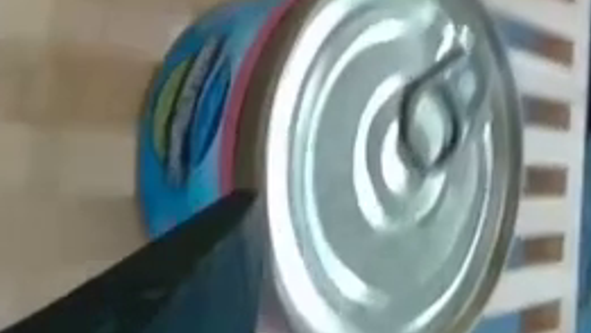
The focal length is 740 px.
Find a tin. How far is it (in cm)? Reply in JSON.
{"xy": [333, 103], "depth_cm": 13.8}
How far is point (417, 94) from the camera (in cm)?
15.5
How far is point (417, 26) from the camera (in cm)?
15.4
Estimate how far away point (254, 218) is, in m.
0.097
